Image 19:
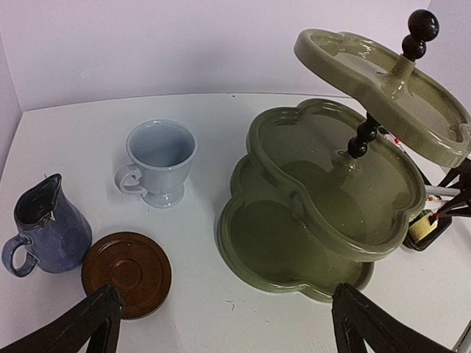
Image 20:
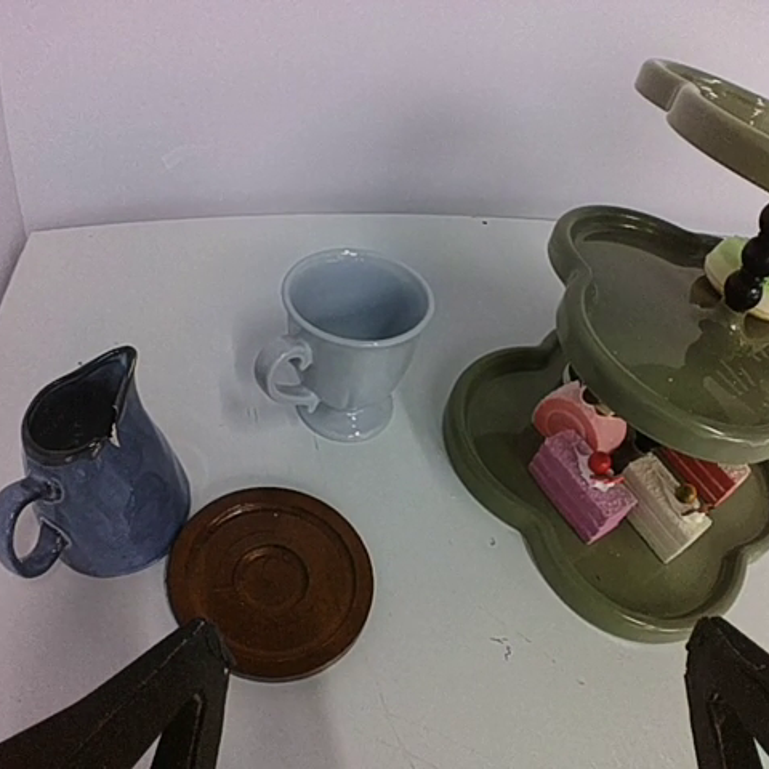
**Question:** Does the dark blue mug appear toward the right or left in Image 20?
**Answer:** left

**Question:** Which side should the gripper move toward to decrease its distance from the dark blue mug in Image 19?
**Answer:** left

